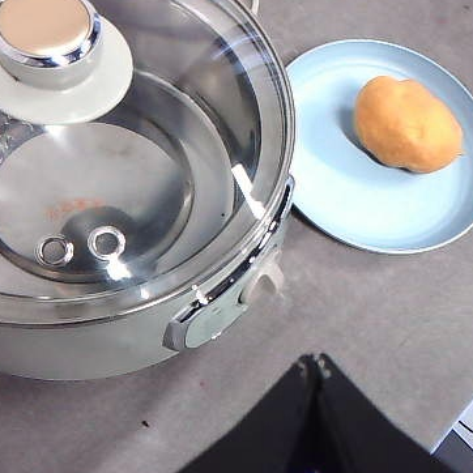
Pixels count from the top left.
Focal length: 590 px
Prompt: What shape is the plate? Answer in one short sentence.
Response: The plate is round.

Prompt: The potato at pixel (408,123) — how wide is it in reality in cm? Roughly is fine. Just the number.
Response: 7

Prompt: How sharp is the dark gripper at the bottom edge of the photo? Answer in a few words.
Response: Blurry and out of focus

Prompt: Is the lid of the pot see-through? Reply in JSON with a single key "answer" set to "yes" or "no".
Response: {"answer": "yes"}

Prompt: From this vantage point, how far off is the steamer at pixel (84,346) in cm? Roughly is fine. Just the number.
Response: 30

